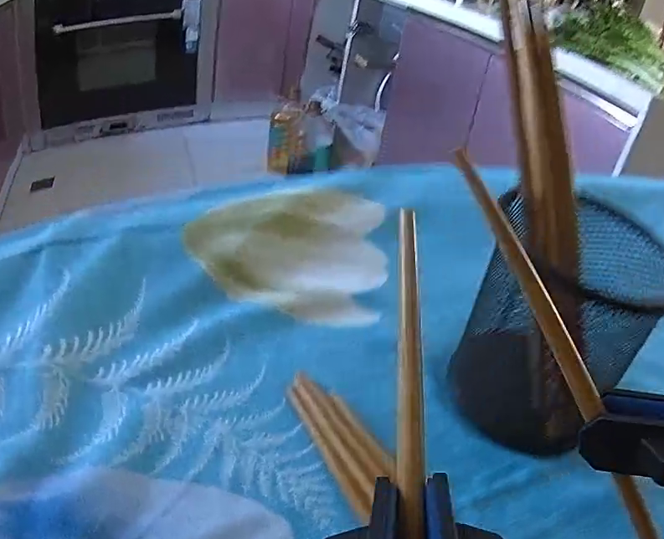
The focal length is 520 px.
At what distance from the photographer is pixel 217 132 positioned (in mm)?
2317

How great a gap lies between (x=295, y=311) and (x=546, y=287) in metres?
0.14

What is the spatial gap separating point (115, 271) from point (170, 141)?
2.10 m

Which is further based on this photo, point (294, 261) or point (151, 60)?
point (151, 60)

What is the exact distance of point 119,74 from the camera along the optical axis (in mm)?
2089

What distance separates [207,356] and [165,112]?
91.10 inches

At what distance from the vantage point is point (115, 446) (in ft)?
0.65

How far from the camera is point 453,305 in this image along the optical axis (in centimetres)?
29.6

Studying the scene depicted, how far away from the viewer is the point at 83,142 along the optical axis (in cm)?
217.1

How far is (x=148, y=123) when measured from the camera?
2.28 meters

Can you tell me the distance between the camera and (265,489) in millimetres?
191

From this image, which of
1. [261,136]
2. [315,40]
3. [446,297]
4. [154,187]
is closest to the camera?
[446,297]

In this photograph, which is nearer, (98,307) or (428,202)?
(98,307)

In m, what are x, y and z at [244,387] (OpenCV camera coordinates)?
(-0.041, 0.053, 0.232)

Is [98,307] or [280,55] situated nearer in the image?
[98,307]

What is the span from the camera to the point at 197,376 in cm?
23.4

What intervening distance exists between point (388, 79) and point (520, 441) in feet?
5.21

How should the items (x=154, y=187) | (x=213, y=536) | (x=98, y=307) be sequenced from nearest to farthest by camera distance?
(x=213, y=536) → (x=98, y=307) → (x=154, y=187)

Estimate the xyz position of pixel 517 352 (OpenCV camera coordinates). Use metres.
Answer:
(0.077, 0.034, 0.204)

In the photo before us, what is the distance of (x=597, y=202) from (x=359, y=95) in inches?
65.53

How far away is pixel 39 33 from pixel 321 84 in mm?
1275

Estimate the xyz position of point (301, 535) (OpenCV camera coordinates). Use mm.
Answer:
(-14, 99, 176)

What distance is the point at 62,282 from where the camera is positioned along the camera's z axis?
0.26 meters
